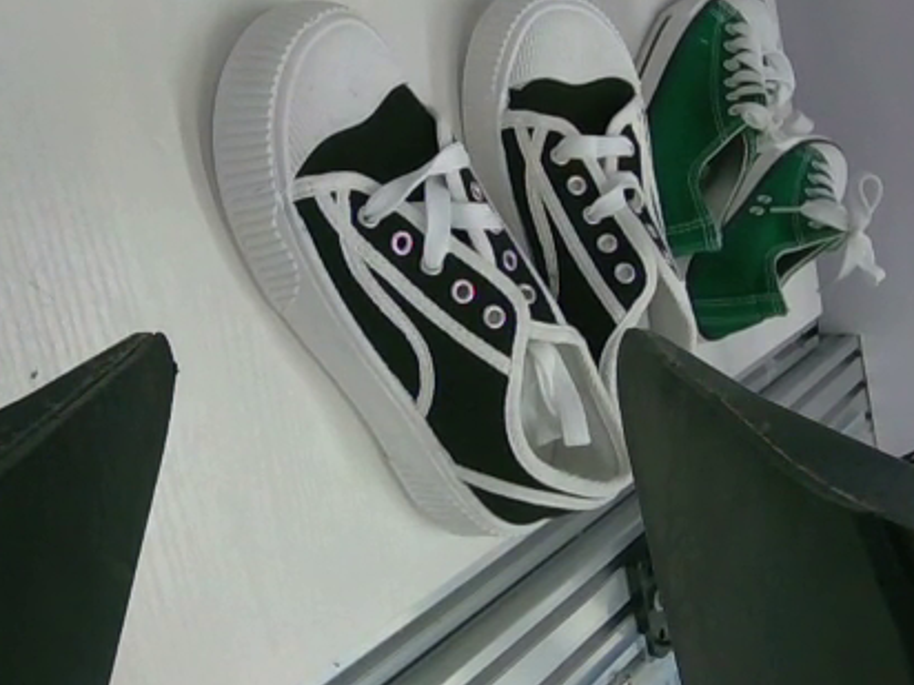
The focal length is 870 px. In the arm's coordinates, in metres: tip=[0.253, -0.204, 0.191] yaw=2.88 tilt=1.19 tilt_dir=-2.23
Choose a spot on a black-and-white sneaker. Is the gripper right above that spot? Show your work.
Black-and-white sneaker: pixel (371, 240)
Going straight down, the gripper lands at: (16, 366)
Error right in the image ≈ 0.108 m
Error up in the image ≈ 0.046 m
Image right, in the arm's axes = (cos(yaw), sin(yaw)) = (cos(2.88), sin(2.88)) = (-0.966, 0.259)
Image up, in the arm's axes = (-sin(yaw), cos(yaw)) = (-0.259, -0.966)
Move = error right * image right + error up * image up = 0.108 * (-0.966, 0.259) + 0.046 * (-0.259, -0.966) = (-0.116, -0.016) m
Target = tip + move = (0.253, -0.204) + (-0.116, -0.016) = (0.137, -0.220) m
Distance to move = sqrt((-0.116)^2 + (-0.016)^2) = 0.117 m
Lined up (within 0.02 m)? 0.117 >= 0.02, so no
